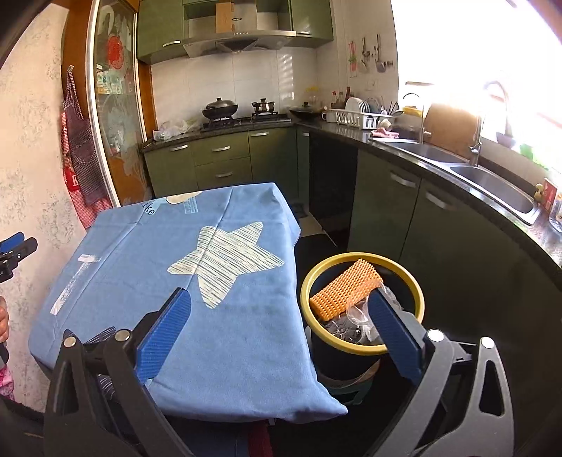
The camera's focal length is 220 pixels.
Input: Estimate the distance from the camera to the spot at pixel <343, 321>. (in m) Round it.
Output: Depth: 0.3 m.
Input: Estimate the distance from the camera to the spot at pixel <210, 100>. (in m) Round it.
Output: Depth: 1.8 m.
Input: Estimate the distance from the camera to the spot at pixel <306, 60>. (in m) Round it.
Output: Depth: 1.7 m.
